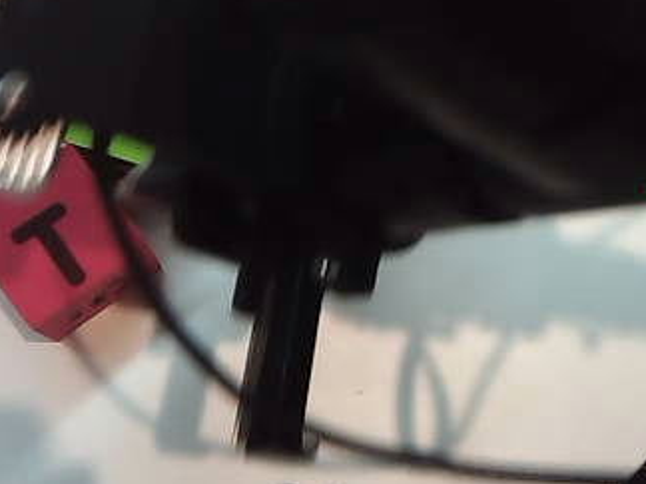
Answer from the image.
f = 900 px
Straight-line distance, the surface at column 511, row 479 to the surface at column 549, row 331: 6 cm.
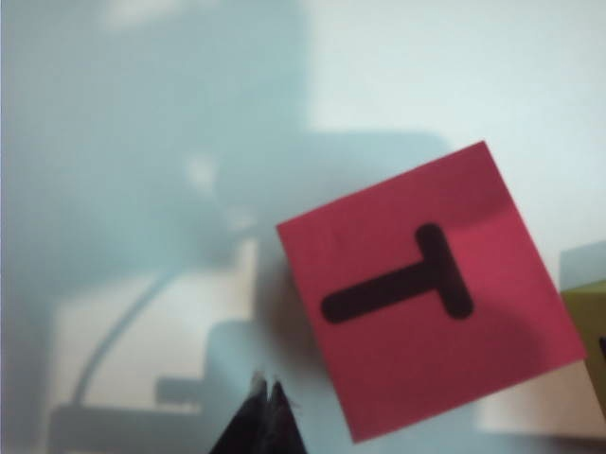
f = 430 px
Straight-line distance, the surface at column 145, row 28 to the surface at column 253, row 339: 12 cm.
